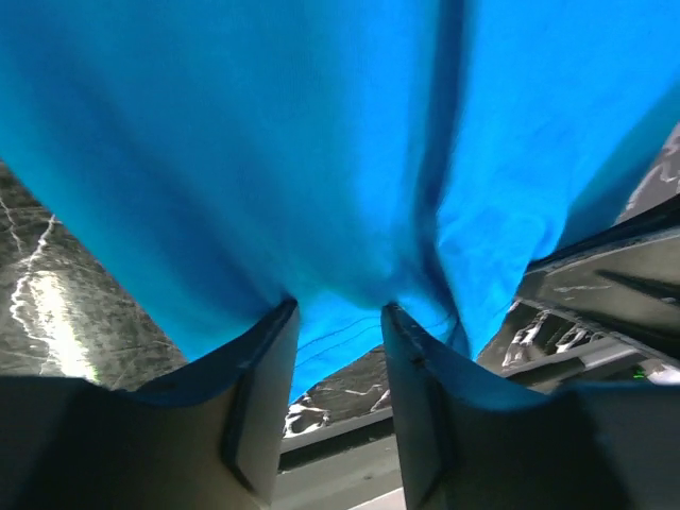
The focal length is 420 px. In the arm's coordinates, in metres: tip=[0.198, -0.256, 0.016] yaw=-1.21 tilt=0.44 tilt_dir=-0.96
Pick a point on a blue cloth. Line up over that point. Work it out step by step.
Blue cloth: at (347, 156)
Spot straight below the gripper: (331, 304)
Gap right in the picture ≈ 0.005 m
Gap up in the picture ≈ 0.059 m
Picture right, in the arm's axes = (cos(yaw), sin(yaw)) = (cos(-1.21), sin(-1.21)) = (0.353, -0.936)
Picture up, in the arm's axes = (-sin(yaw), cos(yaw)) = (0.936, 0.353)
Move = gap right * picture right + gap up * picture up = 0.005 * (0.353, -0.936) + 0.059 * (0.936, 0.353) = (0.057, 0.016) m
Target = tip + move = (0.198, -0.256) + (0.057, 0.016) = (0.255, -0.240) m
Length of the move = sqrt(0.057^2 + 0.016^2) = 0.059 m
Already lined up (within 0.02 m)? 0.059 >= 0.02, so no
